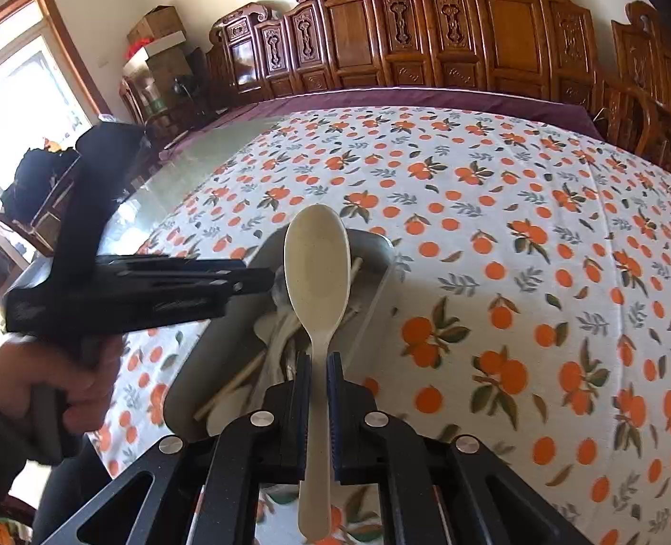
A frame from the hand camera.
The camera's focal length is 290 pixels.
Which is nearer to us in this shot, the point at 352,482 or the point at 250,104?
(a) the point at 352,482 (b) the point at 250,104
=> a
Can you tell how far the point at 109,91 is from the camera?
(a) 143 millimeters (b) 300 millimeters (c) 628 millimeters (d) 1314 millimeters
=> d
what depth is the point at 493,96 at
(a) 511 millimeters (b) 809 millimeters
=> b
Length of the straight line joining the point at 352,482 and the point at 284,413?
(a) 19 millimeters (b) 31 millimeters (c) 7 millimeters (d) 12 millimeters
=> b
Distance, the point at 109,91 to the point at 441,199?
(a) 1501 millimeters (b) 2328 millimeters
=> b
what depth is the point at 284,413 at
(a) 82 millimeters (b) 386 millimeters (c) 178 millimeters (d) 835 millimeters
=> a
